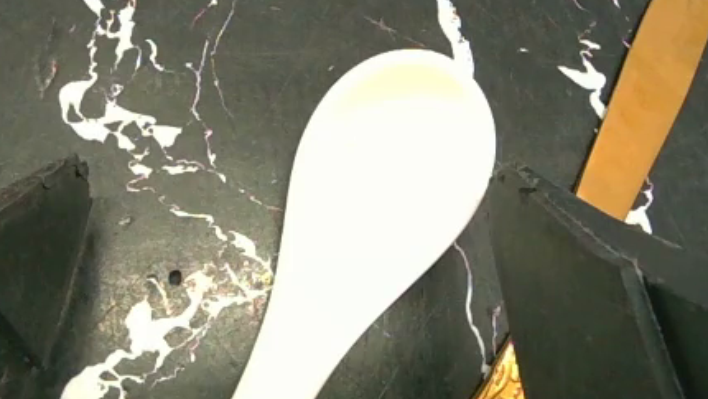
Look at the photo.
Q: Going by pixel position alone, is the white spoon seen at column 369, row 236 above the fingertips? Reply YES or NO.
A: NO
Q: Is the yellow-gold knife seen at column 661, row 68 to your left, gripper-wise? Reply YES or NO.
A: NO
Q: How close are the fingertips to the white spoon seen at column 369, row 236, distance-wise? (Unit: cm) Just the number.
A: 2.8
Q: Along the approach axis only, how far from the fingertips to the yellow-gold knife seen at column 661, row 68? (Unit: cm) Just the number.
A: 5.2
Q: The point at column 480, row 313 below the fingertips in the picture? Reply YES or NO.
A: YES
